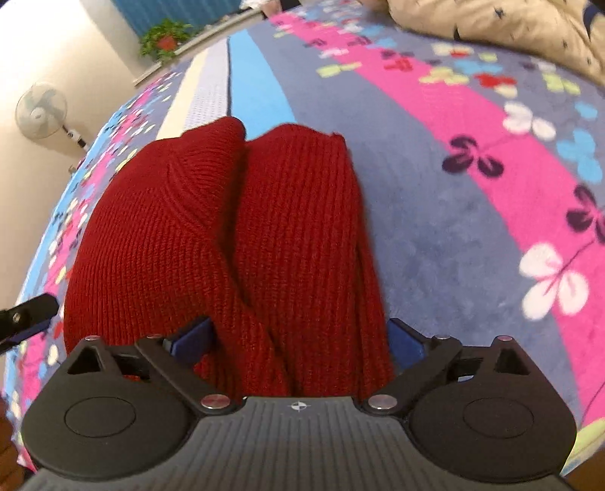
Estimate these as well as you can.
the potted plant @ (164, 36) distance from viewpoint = 143 cm
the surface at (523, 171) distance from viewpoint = 18 cm
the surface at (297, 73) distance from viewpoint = 46 cm
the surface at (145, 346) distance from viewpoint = 8 cm
